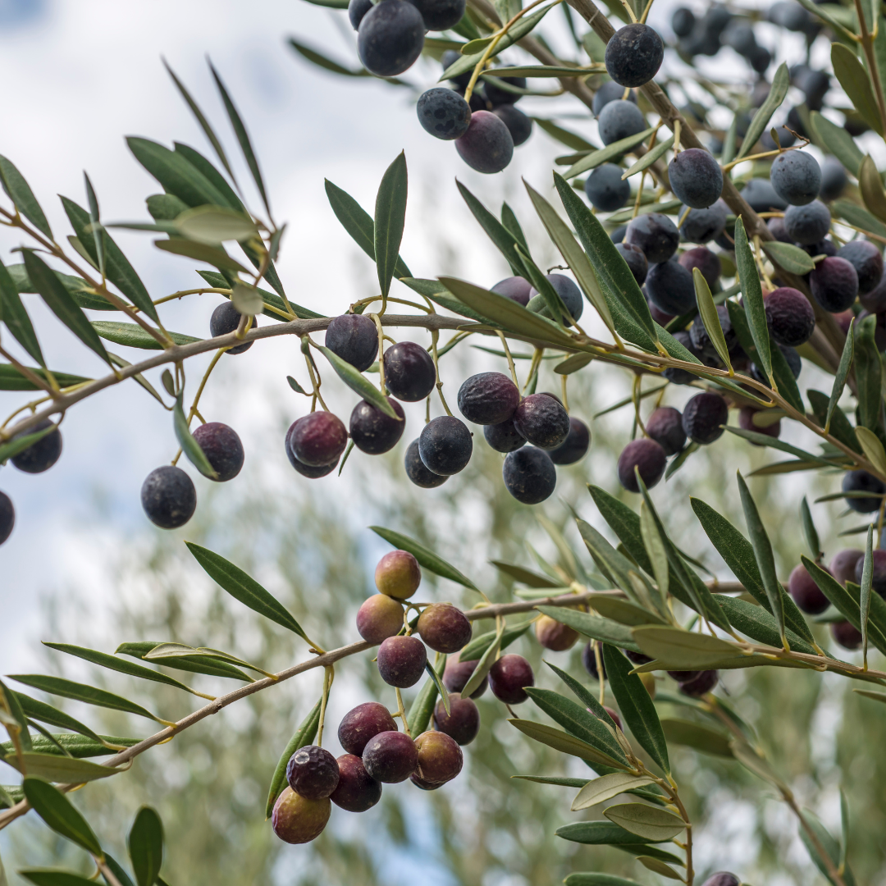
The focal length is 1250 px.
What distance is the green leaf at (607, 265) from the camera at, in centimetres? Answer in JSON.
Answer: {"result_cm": 32.4}
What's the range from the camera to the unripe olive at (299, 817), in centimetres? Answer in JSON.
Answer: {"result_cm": 32.4}
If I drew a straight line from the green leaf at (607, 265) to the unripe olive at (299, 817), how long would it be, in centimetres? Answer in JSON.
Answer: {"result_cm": 16.4}
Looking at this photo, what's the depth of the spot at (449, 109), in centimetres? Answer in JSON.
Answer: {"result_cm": 33.1}
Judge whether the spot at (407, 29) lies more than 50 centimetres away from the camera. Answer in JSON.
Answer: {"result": false}
